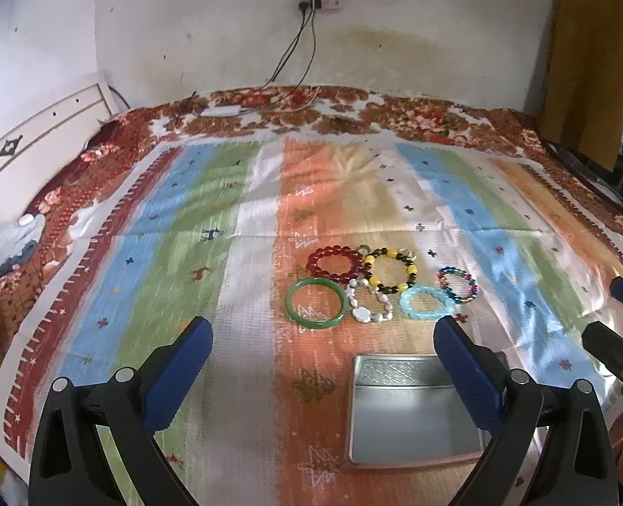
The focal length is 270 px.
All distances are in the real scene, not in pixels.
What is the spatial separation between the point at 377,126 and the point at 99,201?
83.4 cm

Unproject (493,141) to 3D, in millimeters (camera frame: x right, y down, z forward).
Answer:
(713, -437, 829)

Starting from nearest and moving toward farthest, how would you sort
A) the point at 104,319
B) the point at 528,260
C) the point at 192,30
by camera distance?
the point at 104,319 < the point at 528,260 < the point at 192,30

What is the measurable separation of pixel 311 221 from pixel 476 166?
0.570 m

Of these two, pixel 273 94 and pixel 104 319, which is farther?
pixel 273 94

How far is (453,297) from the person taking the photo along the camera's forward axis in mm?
323

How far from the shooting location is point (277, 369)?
0.832 feet

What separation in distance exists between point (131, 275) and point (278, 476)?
1.064 feet

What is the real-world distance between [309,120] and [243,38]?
1.551ft

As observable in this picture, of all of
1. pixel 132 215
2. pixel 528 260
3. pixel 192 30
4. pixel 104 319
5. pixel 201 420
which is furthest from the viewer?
pixel 192 30

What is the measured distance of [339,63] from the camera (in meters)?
0.878

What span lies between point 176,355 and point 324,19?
113.4 centimetres

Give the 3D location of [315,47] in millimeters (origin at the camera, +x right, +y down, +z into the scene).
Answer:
(5, -791, 829)

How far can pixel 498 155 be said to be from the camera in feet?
2.517

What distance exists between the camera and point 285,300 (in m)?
0.320

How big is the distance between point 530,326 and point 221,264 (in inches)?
17.56

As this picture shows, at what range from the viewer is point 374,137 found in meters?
0.742

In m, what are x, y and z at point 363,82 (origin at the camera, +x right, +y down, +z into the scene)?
(0.207, -0.694, 0.933)

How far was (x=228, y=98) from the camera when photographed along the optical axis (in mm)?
896

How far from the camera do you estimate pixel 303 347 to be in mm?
276

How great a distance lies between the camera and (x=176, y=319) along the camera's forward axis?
28.8 cm

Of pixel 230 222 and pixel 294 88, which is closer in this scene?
pixel 230 222

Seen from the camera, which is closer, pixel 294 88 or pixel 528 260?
pixel 528 260
